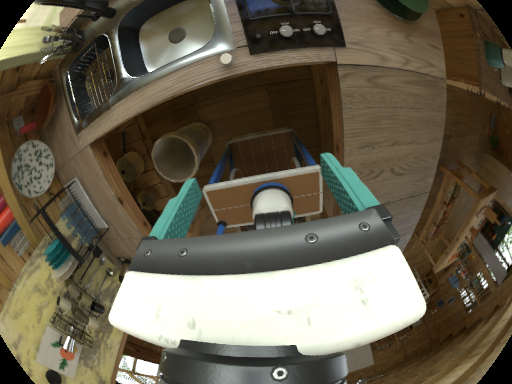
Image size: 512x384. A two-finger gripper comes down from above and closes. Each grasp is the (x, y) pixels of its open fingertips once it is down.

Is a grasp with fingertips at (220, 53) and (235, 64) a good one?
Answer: Yes

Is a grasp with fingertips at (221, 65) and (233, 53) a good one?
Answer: Yes

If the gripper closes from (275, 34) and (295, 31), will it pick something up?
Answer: Yes

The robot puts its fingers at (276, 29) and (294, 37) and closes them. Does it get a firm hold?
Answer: Yes

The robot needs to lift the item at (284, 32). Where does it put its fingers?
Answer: [[276, 29], [294, 36]]

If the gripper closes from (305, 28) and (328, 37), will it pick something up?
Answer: Yes

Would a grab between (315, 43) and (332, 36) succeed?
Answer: No

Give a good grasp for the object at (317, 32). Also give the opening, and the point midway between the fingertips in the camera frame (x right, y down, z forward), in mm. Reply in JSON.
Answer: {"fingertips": [[310, 24], [324, 37]], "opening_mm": 56, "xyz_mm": [182, -472, 340]}

